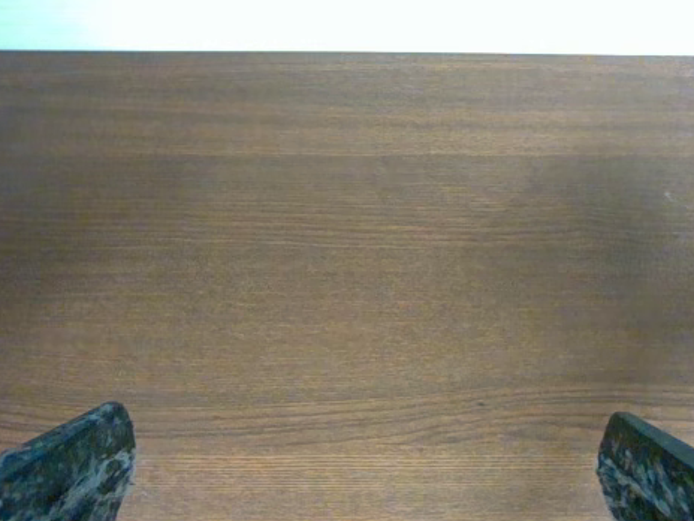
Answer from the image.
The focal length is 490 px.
I want to know how far the spot at pixel [679, 20] is from the camera.
506mm

Tell me the distance from the viewpoint to the spot at pixel [440, 32].
532mm

Give me the range from the camera to the spot at pixel [298, 419].
381mm

Is the distance from the camera to the spot at pixel [666, 92] smaller than the distance from the camera to the spot at pixel [78, 300]? (Y/N)
N

How far from the camera would you say the spot at pixel [266, 339] is?
411mm

